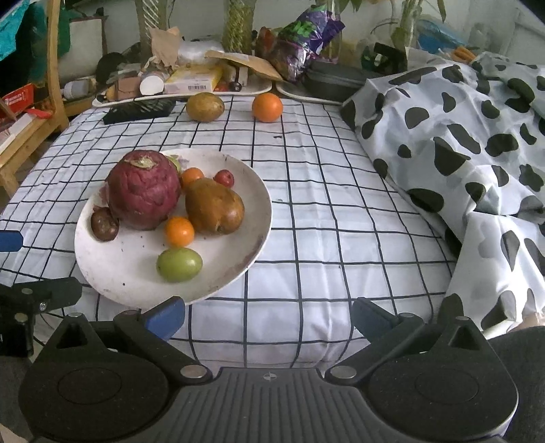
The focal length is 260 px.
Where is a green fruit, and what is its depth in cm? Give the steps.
Pixel: (178, 265)
Edge pixels: (179, 247), (179, 281)
Size in the image = 281 - 247 = 34 px
Physical size ~ 2.8 cm
Distance = focal length * physical size / size in the image = 260 * 2.8 / 34 = 21.4 cm
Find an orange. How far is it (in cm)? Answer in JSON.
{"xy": [267, 106], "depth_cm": 37.5}
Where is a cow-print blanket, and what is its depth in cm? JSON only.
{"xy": [456, 136], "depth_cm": 30.6}
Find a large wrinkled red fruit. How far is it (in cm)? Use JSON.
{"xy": [142, 185], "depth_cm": 19.9}
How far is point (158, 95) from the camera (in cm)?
43.3
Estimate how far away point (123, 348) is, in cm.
7.3
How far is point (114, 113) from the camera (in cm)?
39.8
